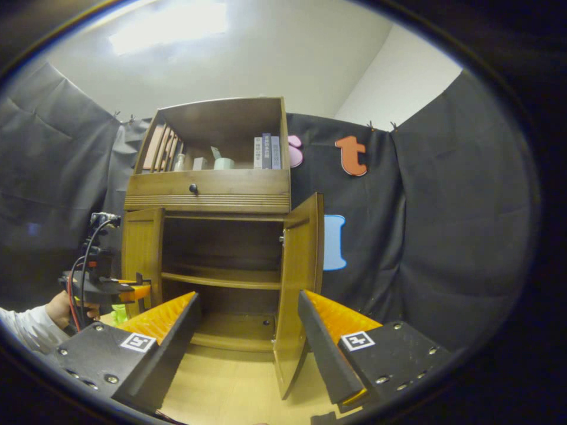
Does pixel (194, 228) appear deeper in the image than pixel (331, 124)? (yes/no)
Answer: No
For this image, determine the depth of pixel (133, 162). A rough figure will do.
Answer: 75 centimeters
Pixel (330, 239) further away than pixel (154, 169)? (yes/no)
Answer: Yes
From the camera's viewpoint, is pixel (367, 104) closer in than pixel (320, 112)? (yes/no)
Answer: Yes
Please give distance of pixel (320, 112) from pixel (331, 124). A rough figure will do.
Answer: 135 centimeters
